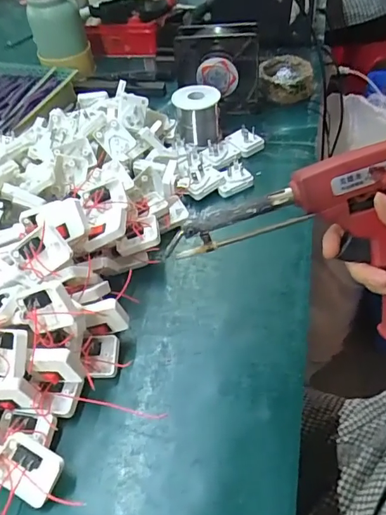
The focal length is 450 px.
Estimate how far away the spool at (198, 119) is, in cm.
65.1
